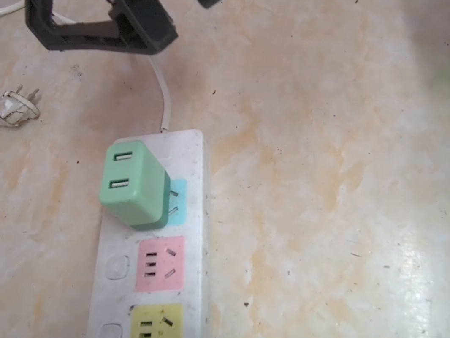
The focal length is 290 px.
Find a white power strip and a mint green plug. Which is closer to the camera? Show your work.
White power strip: pixel (150, 279), depth ≈ 19.2 cm
Mint green plug: pixel (134, 193), depth ≈ 16.4 cm
Comparison: 16.4 < 19.2
Answer: mint green plug
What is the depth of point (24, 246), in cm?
25.0
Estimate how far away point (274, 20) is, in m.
0.307
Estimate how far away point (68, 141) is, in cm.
28.6
